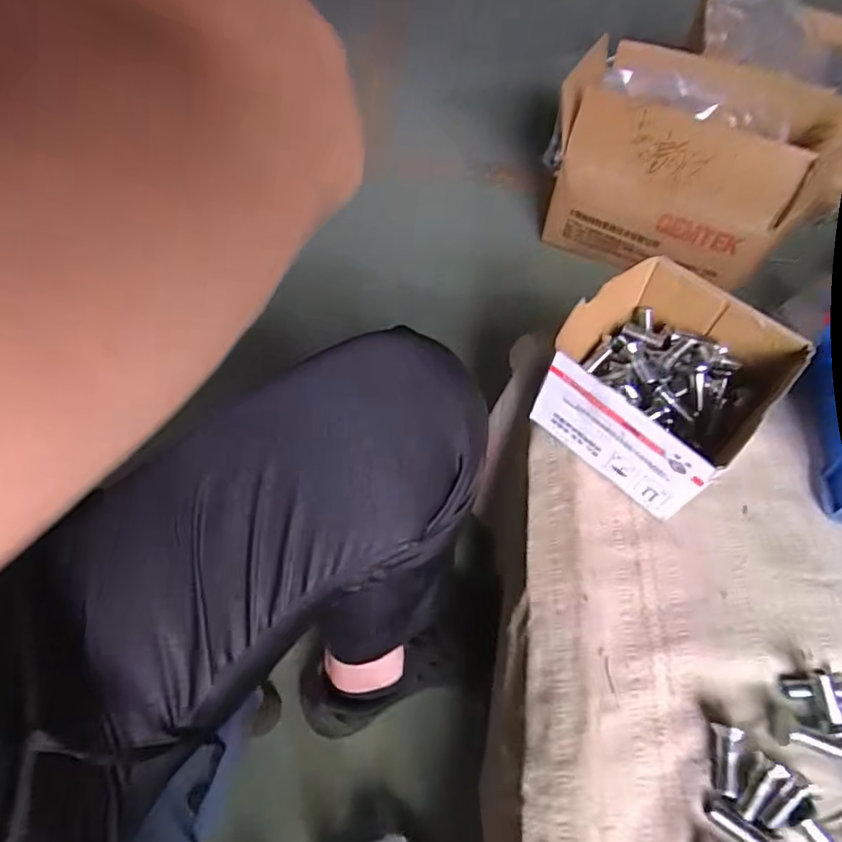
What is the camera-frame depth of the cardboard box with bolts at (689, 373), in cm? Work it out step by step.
Edges: (725, 292), (588, 465)
Actual span across the view ≈ 16.8 cm
Span in pixels = √((725 - 588)² + (465 - 292)²) = 221 px
Focal length ≈ 560 px
Distance from the camera = focal length × actual span / span in pixels = 560 × 16.8 / 221 = 42.6 cm
